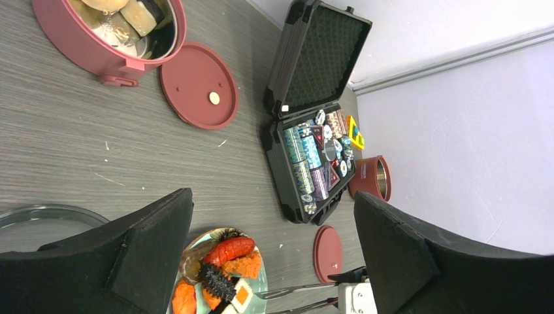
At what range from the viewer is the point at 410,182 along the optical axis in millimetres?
940

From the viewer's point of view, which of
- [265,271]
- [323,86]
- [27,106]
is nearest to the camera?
[27,106]

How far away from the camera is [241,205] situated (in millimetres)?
498

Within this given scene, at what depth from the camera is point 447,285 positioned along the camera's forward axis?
0.068 meters

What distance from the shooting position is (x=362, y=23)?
654 millimetres

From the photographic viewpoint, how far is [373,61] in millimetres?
916

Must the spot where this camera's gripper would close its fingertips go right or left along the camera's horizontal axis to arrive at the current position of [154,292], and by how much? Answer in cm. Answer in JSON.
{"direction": "left", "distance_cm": 4.2}

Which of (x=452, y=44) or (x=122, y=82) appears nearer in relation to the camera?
(x=122, y=82)

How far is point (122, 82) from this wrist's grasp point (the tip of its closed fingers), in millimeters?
279

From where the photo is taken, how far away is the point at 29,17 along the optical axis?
291 mm

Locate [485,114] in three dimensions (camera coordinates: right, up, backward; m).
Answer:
(0.633, 0.134, -0.849)

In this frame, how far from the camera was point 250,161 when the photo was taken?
53.4 cm

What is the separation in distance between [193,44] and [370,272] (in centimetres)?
43.9

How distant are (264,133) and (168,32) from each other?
0.248 meters

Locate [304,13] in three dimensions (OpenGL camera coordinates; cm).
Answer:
(4.3, 22.9, -44.4)

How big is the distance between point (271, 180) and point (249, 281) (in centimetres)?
19.7

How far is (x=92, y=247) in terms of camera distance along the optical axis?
0.071 m

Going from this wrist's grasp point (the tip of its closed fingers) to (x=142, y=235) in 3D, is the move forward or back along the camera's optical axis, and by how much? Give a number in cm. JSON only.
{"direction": "back", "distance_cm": 5.7}

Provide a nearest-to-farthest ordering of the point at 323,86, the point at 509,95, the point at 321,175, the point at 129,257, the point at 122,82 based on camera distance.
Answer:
the point at 129,257, the point at 122,82, the point at 321,175, the point at 323,86, the point at 509,95

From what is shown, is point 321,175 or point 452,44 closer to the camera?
point 321,175

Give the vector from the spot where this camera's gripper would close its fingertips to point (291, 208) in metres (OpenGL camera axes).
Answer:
(0.031, -0.081, -0.418)

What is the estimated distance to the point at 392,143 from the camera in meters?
0.996

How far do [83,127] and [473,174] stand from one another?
3.176 feet

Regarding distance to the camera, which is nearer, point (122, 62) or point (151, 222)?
point (151, 222)

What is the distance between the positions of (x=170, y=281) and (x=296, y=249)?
522 millimetres

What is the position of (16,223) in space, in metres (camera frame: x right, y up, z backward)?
(-0.241, -0.060, -0.258)

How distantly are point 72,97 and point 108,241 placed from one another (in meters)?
0.309
